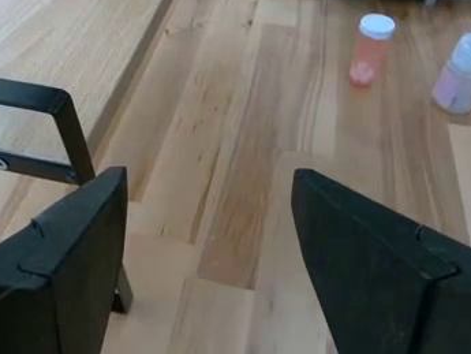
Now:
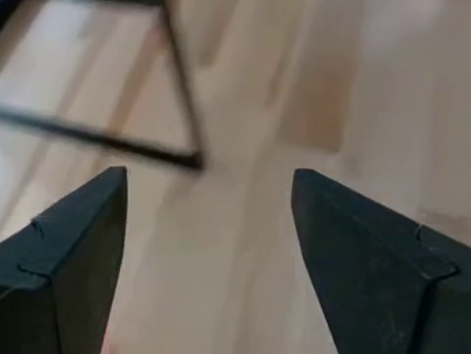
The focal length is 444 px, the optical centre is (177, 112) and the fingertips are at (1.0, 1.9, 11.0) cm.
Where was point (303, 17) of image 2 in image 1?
[222, 151]
